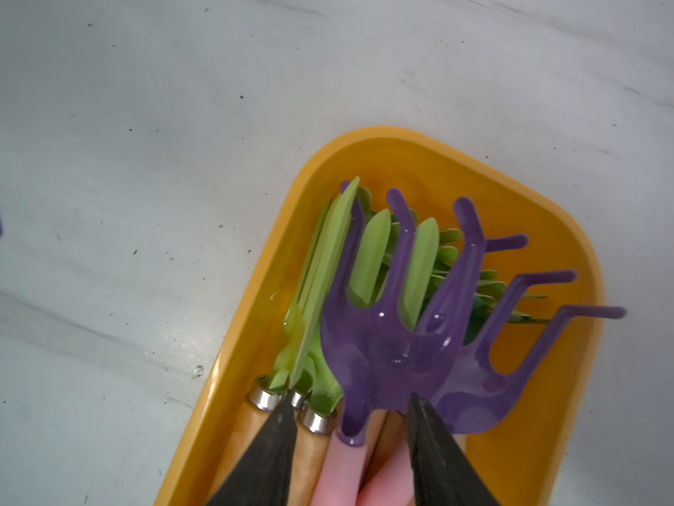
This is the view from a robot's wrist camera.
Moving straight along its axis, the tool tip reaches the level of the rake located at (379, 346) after 0.037 m.
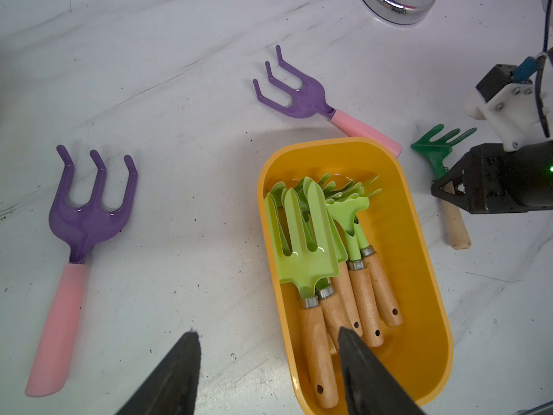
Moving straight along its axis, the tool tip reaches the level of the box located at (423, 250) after 0.123 m.
